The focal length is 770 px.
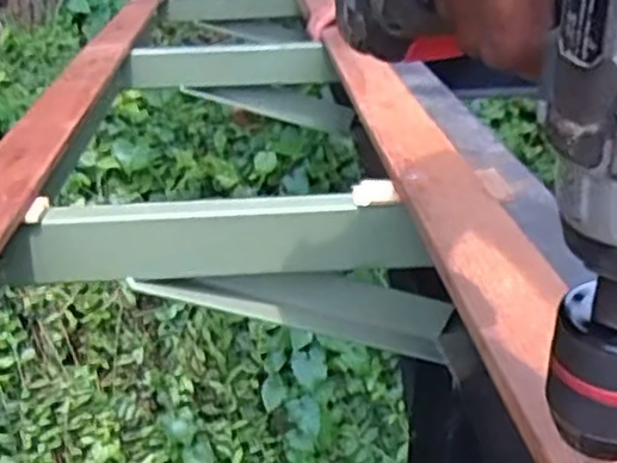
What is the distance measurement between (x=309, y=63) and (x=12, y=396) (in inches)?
56.11

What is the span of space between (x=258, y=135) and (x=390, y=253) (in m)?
1.453

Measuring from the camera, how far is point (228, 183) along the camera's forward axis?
2.017 m

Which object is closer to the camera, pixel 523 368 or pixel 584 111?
pixel 584 111

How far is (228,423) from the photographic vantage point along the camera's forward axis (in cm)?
227.7

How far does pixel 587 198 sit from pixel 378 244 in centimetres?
40.6

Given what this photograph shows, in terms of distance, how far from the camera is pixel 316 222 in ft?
2.036

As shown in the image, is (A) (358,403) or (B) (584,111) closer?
(B) (584,111)

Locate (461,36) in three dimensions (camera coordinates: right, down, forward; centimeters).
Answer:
(5.4, -6.9, 28.7)

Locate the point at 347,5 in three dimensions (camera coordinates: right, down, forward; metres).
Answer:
(0.019, -0.112, 0.399)

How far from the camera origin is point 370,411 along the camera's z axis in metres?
2.231

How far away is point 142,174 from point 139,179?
0.62 inches

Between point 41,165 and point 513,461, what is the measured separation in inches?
18.15

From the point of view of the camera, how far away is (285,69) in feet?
4.004

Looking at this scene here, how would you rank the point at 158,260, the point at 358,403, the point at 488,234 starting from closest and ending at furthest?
the point at 488,234 < the point at 158,260 < the point at 358,403

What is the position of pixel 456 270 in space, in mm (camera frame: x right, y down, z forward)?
(89, 25, 477)

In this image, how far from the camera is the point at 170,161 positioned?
2.037 meters

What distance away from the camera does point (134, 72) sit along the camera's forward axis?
1.181 m

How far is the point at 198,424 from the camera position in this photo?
7.430ft

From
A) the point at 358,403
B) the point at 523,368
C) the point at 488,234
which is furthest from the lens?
the point at 358,403

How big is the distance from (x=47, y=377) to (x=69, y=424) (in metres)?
0.167

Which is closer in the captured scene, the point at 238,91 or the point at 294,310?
the point at 294,310

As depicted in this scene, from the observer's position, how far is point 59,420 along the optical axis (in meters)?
2.161
